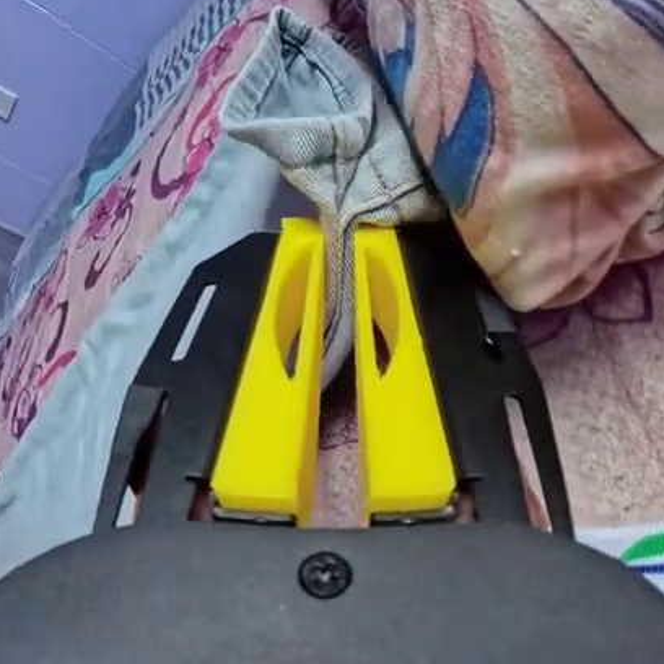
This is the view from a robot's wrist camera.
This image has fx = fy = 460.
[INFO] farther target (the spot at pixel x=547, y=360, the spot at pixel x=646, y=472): The spot at pixel x=547, y=360.
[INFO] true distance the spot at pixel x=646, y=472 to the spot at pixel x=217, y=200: 32 cm.
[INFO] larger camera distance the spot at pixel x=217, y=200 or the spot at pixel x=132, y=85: The spot at pixel x=132, y=85.
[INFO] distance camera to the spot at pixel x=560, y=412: 14 cm.
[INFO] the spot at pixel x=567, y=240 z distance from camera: 9 cm.
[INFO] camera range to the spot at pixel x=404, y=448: 7 cm.
